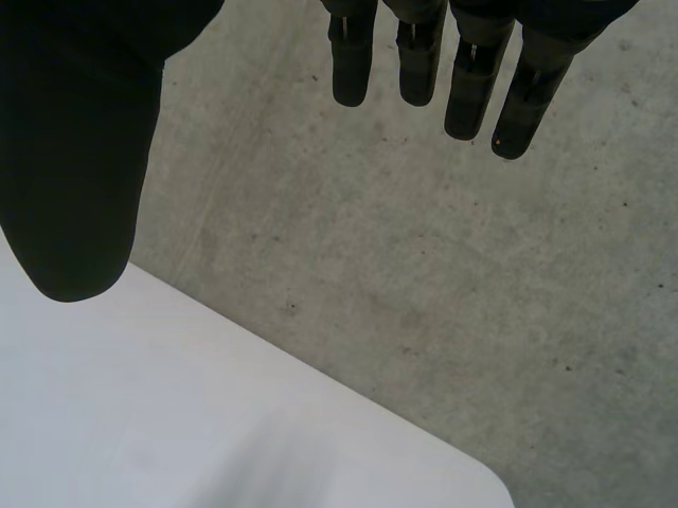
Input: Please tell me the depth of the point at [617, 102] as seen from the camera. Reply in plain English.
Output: The distance between the lens and the point at [617, 102] is 58.5cm.
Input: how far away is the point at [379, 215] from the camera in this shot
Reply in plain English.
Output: The range from the camera to the point at [379, 215] is 66.3cm.
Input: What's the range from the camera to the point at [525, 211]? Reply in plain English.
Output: The point at [525, 211] lies at roughly 62.5cm from the camera.
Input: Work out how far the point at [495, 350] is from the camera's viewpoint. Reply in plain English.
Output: The photo places the point at [495, 350] at a depth of 66.1cm.
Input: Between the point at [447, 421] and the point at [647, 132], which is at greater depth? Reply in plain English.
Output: Between the point at [447, 421] and the point at [647, 132], the more distant from the lens is the point at [447, 421].
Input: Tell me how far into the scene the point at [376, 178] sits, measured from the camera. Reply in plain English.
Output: The camera is separated from the point at [376, 178] by 65.6cm.
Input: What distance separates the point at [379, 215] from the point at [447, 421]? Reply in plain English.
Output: Taking depth into account, the point at [379, 215] and the point at [447, 421] are 36.1cm apart.
